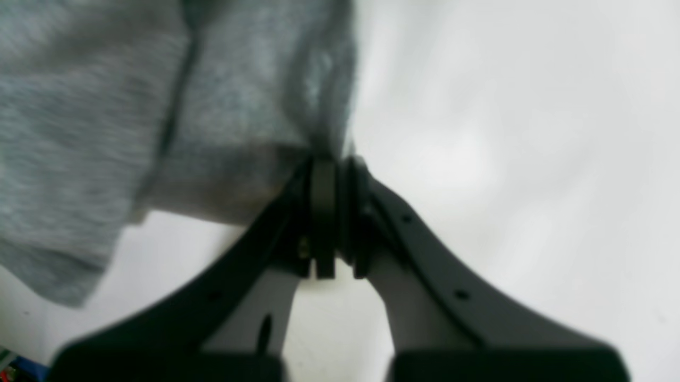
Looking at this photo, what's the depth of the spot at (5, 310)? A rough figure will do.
Maybe 0.17 m.
